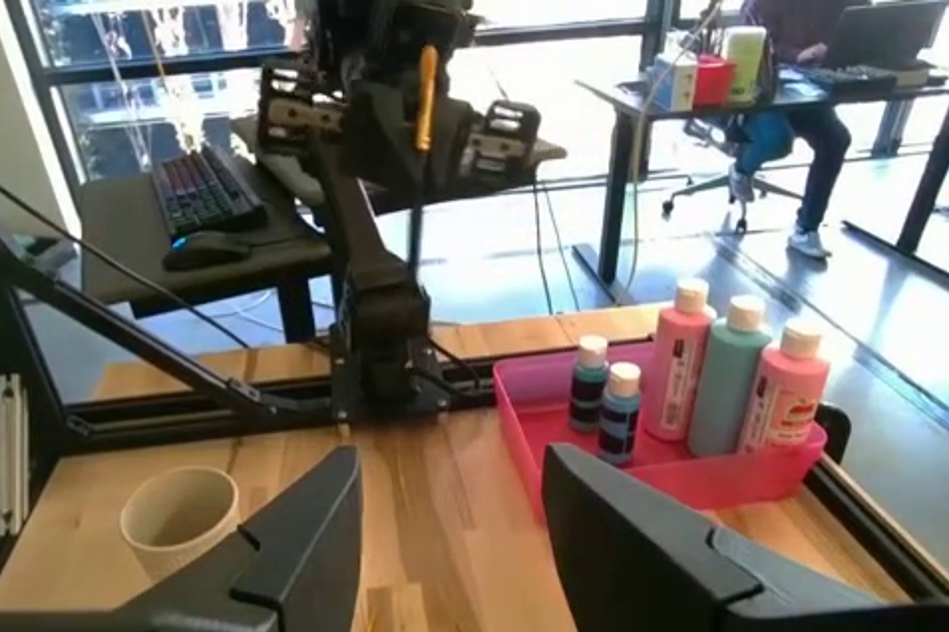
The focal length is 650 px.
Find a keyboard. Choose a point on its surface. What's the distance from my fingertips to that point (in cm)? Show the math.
Where the fingertips would meet: at (465, 468), depth ~ 10.9 cm
Keyboard: at (211, 201), depth ~ 106.1 cm
Ahead = object depth - fingertip depth = 106.1 - 10.9 = 95.2 cm
Right of the fingertips ~ -32.4 cm
Down from the fingertips ~ -27.6 cm
Distance = sqrt(ahead**2 + right**2 + down**2) = sqrt(95.2**2 + (-32.4)**2 + (-27.6)**2) = 104.3 cm
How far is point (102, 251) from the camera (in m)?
0.98
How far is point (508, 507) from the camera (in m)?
0.58
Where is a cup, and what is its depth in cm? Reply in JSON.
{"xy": [180, 515], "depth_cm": 48.8}
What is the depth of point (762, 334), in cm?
53.9
